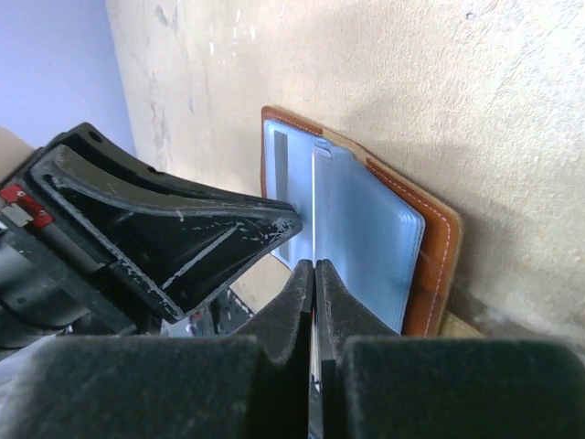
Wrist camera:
What's the distance to the spot at [320, 281] from the camera position in mm? Reply in plain English. Answer: In camera coordinates, the spot at [320, 281] has a depth of 118 mm.
What's the camera's distance to the spot at [376, 272] in mm? Reply in plain English. Answer: The spot at [376, 272] has a depth from the camera of 165 mm.
Who is nearer to the camera, the spot at [470, 343] or the spot at [207, 99]? Reply in plain English. Answer: Of the spot at [470, 343] and the spot at [207, 99], the camera is closer to the spot at [470, 343].
Distance of the spot at [376, 272] relative to the spot at [11, 35] in mm? Reply in plain English. Answer: Between the spot at [11, 35] and the spot at [376, 272], the distance is 674 mm.
How far do you reckon the spot at [437, 245] is from the spot at [207, 99] in mm? Reply in plain English. Answer: The distance from the spot at [437, 245] to the spot at [207, 99] is 255 mm.
quick q: the spot at [437, 245] farther from cam than the spot at [11, 35]? Answer: no
what is distance of the spot at [233, 143] to the camera
Use mm. Reply in plain English. Answer: From where the picture was taken, the spot at [233, 143] is about 310 mm away.
